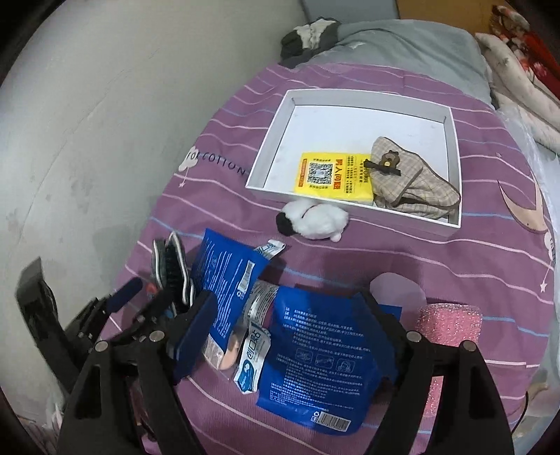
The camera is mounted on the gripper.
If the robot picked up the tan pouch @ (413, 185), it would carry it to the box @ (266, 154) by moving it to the left in the frame.
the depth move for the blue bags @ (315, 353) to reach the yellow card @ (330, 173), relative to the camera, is farther
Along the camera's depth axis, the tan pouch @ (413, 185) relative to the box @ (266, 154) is closer.
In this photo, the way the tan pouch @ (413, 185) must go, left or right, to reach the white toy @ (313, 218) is left.
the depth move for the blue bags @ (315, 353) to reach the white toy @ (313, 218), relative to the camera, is farther
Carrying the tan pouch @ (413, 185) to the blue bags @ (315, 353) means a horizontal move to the left in the frame.
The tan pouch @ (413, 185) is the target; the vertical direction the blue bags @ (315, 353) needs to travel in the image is up.
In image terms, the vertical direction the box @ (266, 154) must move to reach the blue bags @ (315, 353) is down.
